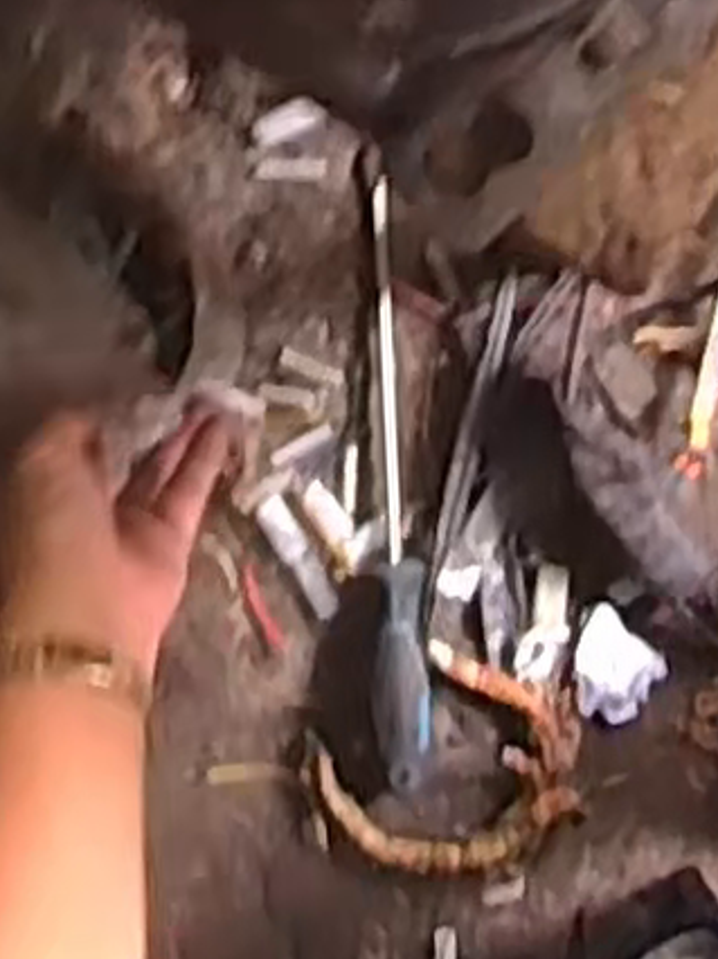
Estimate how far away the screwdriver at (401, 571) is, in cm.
78.7
